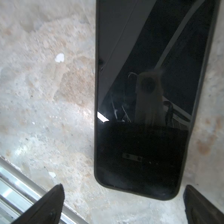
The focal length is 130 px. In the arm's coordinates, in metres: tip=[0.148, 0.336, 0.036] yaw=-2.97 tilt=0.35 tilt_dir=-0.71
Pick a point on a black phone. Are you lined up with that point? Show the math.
Black phone: at (151, 97)
Spot straight below the gripper: (124, 173)
Offset right in the image ≈ 0.021 m
Offset up in the image ≈ 0.065 m
Image right, in the arm's axes = (cos(yaw), sin(yaw)) = (cos(-2.97), sin(-2.97)) = (-0.985, -0.171)
Image up, in the arm's axes = (-sin(yaw), cos(yaw)) = (0.171, -0.985)
Move = offset right * image right + offset up * image up = 0.021 * (-0.985, -0.171) + 0.065 * (0.171, -0.985) = (-0.010, -0.068) m
Target = tip + move = (0.148, 0.336) + (-0.010, -0.068) = (0.138, 0.268) m
Distance to move = sqrt((-0.010)^2 + (-0.068)^2) = 0.069 m
Lined up (within 0.02 m)? 0.069 >= 0.02, so no
